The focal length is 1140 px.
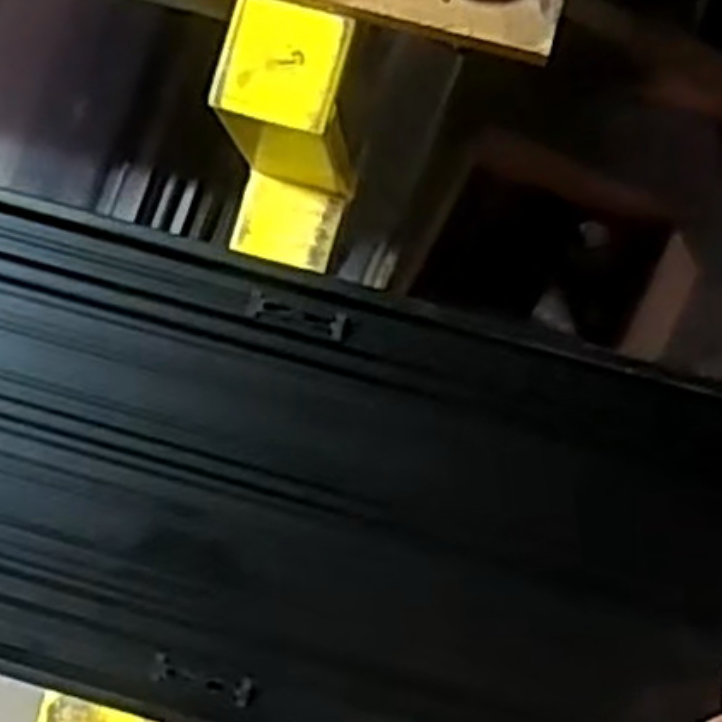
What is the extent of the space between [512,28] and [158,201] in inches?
18.08

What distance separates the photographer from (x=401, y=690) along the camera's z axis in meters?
0.373

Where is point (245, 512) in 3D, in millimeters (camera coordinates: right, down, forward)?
(-38, 50, 374)

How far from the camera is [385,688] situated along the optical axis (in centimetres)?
37.3

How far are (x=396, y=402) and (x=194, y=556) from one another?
3.29 inches

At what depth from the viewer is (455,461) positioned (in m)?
0.381

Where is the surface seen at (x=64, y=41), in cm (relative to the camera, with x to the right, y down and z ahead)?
(-20.4, -21.8, 77.7)

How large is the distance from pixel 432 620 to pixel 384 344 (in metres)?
0.092

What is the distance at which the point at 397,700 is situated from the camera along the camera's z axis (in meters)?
0.373

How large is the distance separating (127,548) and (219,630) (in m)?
0.041

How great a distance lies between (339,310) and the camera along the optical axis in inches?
14.64

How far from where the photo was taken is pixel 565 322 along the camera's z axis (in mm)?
1154

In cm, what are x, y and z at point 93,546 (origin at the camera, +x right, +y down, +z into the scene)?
(-8.9, 6.2, 37.6)

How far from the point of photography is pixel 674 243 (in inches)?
42.70

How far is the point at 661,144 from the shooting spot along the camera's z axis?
135.3cm

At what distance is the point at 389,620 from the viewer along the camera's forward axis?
0.377 m

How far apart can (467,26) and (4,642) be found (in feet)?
0.846
